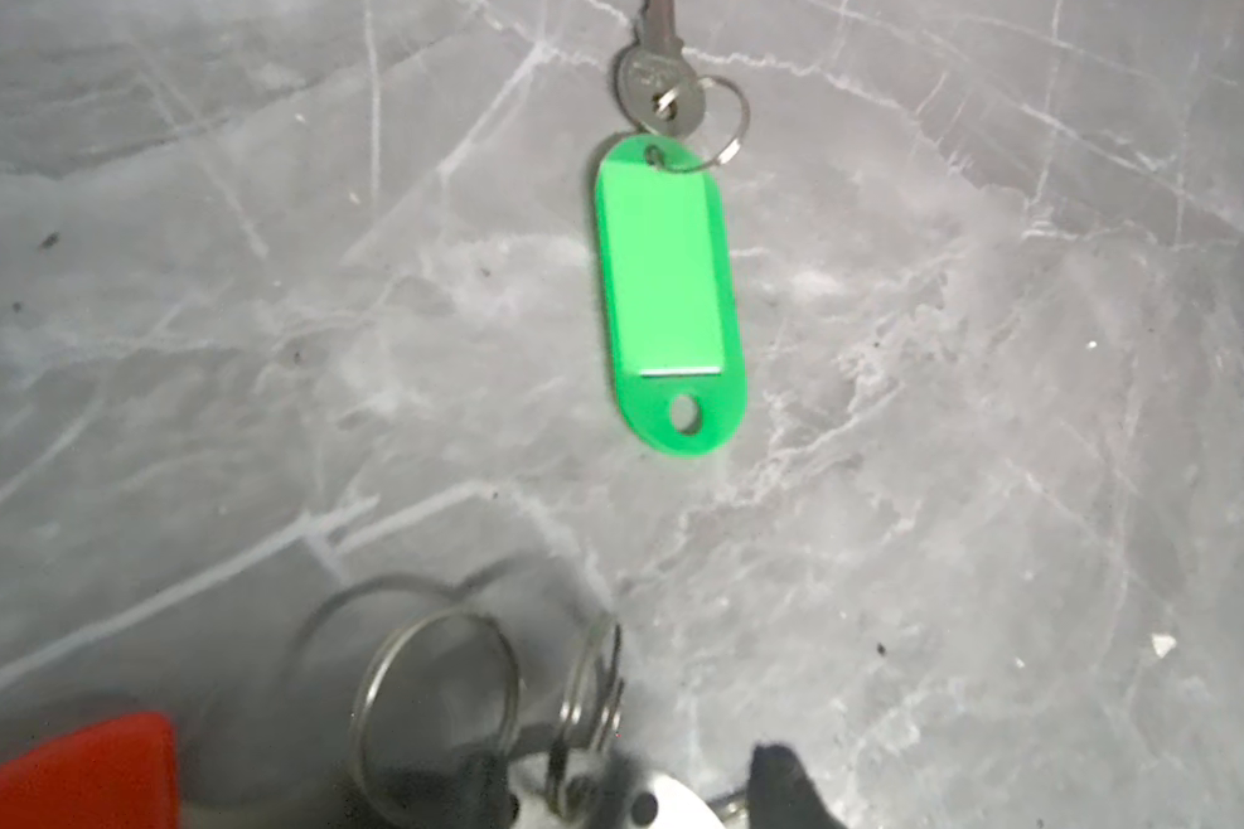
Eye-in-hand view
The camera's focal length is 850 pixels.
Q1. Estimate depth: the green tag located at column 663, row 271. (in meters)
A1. 0.132 m

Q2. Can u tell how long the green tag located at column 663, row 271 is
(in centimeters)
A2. 4.9 cm

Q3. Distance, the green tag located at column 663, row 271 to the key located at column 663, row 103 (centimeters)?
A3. 2.9 cm

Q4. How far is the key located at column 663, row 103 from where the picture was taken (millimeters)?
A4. 142 mm

